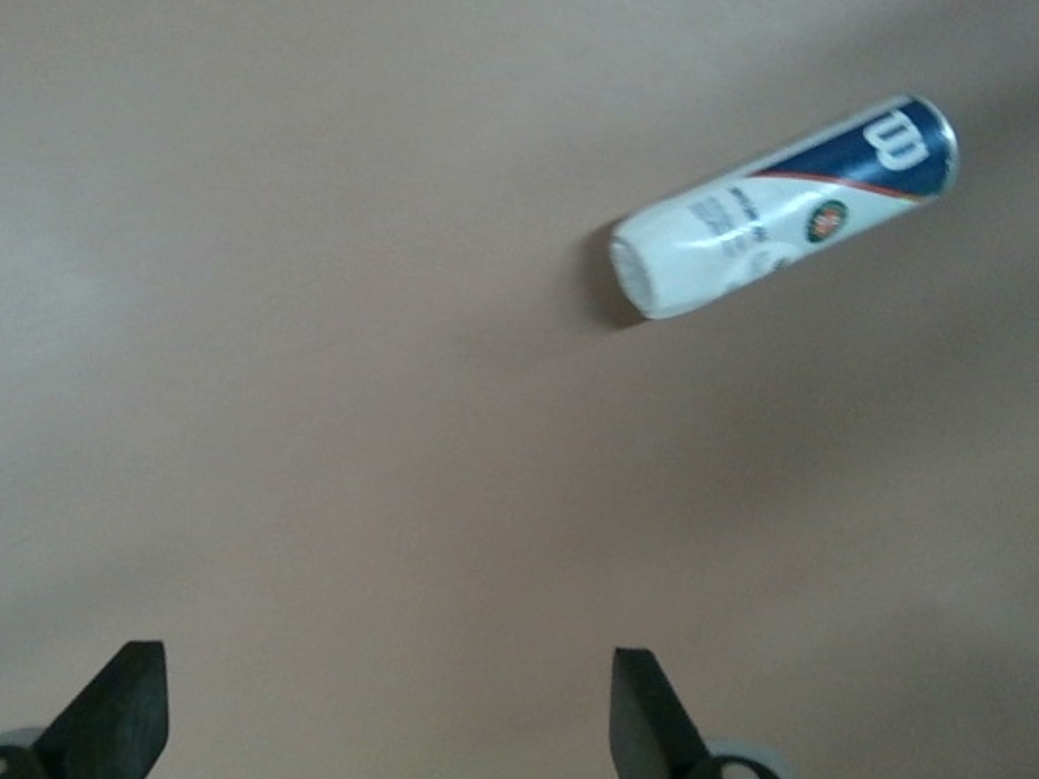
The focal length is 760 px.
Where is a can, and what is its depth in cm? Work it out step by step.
Position in the image: (782, 211)
Edge pixels: (764, 157), (808, 255)
Size in the image = sqrt((808 - 764)^2 + (255 - 157)^2) = 107 px
Physical size: about 6.9 cm
Distance = focal length * physical size / size in the image = 760 * 6.9 / 107 = 49.0 cm
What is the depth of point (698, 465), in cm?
59.0
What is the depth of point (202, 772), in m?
0.599
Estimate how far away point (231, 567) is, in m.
0.560
